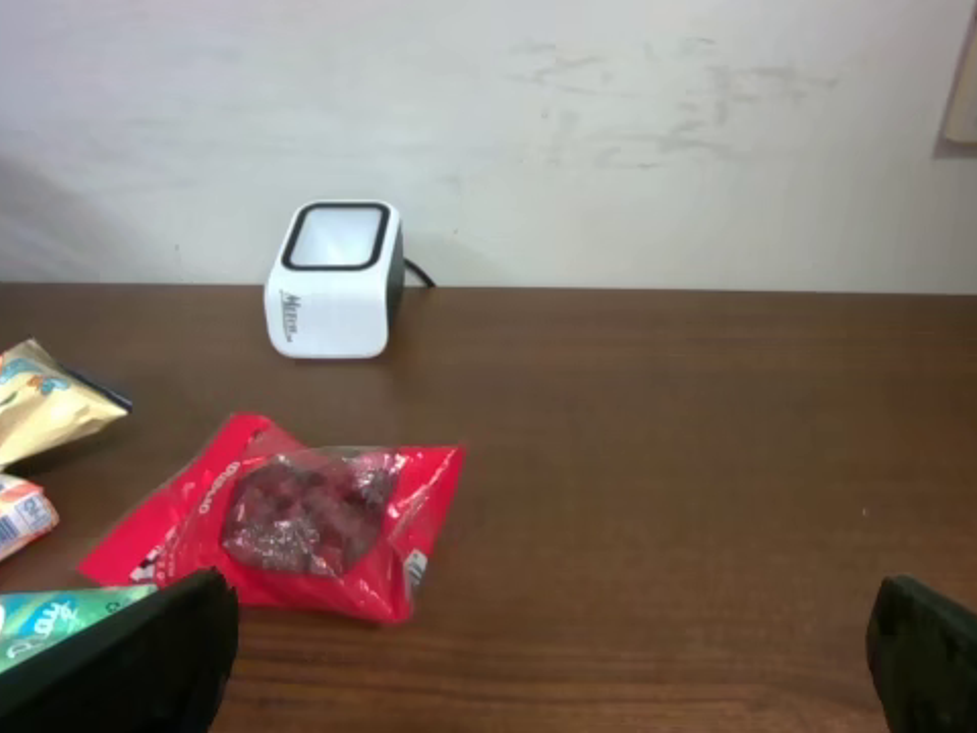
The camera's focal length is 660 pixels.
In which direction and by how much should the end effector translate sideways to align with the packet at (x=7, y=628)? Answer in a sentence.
To be in line with the packet at (x=7, y=628), the fingertips should slide 8.4 inches left.
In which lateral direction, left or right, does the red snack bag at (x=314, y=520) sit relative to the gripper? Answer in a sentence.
Measured against the claw, the red snack bag at (x=314, y=520) lies left.
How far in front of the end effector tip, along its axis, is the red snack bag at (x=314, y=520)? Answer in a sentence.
The along-axis distance from the fingertips to the red snack bag at (x=314, y=520) works out to 6.4 inches.
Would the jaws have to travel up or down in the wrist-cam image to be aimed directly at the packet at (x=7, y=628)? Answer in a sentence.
Seen from the hand camera, aiming at the packet at (x=7, y=628) calls for a shift down.
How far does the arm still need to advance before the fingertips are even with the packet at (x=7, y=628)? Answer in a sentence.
The approach-axis offset between the TCP and the packet at (x=7, y=628) is 4.6 inches.
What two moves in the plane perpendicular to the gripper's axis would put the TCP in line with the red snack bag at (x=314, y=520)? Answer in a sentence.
The in-plane displacement from the gripper axis to the red snack bag at (x=314, y=520) amounts to 4.1 inches left and 4.4 inches down.
